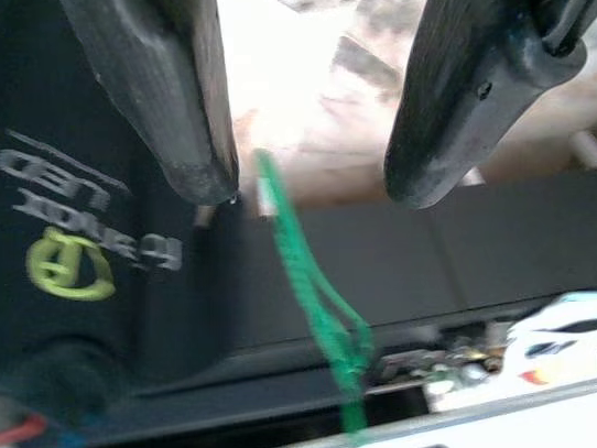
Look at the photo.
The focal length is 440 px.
the spot at [433, 131] z distance from camera	74mm
the spot at [488, 291] camera depth	974mm
depth to the spot at [533, 97]	63mm
distance from the spot at [468, 348] to the spot at [452, 157]	1120mm
